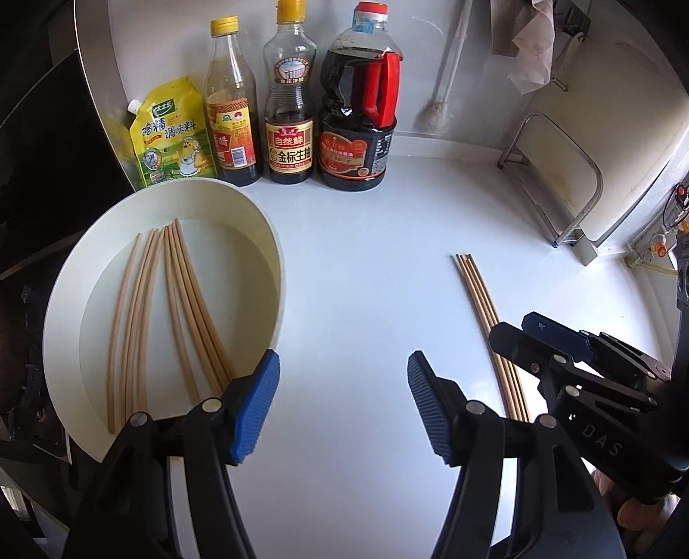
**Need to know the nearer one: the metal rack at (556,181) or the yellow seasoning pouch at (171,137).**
That would be the yellow seasoning pouch.

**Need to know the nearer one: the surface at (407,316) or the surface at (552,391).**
That would be the surface at (552,391).

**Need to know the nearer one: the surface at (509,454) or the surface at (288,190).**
That would be the surface at (509,454).

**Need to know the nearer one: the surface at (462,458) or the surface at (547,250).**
That would be the surface at (462,458).

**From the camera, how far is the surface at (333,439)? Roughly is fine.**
Roughly 204 mm.

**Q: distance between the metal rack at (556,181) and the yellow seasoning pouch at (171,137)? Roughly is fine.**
That's roughly 621 mm.

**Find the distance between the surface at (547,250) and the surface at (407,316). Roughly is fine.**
~304 mm

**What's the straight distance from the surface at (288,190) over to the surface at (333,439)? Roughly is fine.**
My estimate is 312 mm.

